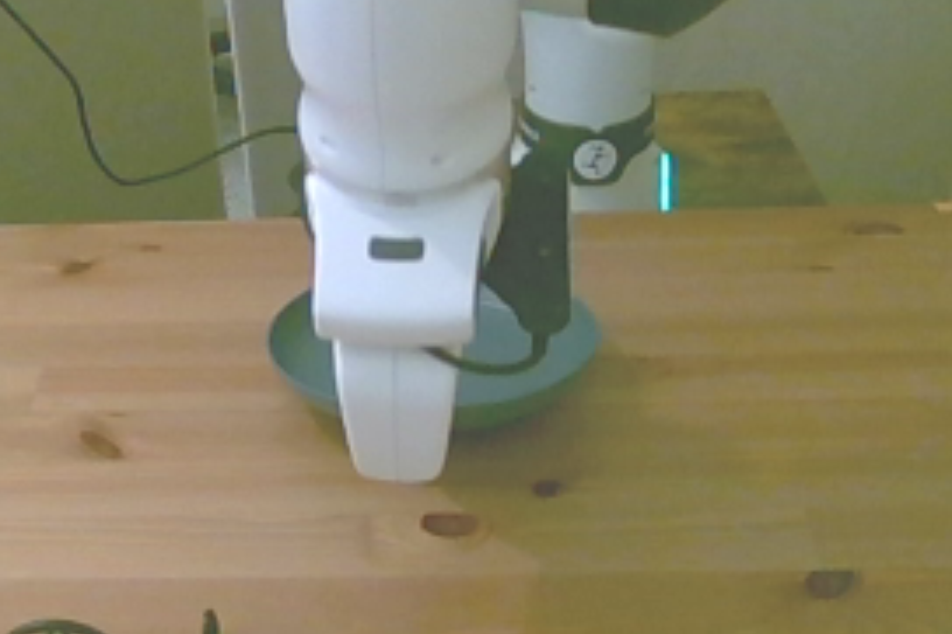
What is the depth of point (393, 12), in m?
0.470
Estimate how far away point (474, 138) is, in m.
0.530
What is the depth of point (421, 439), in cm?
56.3
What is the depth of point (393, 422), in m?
0.557
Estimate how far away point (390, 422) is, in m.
0.558
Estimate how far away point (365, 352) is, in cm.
54.7
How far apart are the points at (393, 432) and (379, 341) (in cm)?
4.7
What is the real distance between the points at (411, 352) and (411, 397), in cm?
1.9
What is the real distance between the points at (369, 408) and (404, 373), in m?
0.022
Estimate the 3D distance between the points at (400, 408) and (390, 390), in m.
0.009
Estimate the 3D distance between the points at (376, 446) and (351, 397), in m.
0.029
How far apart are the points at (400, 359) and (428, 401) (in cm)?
2.1
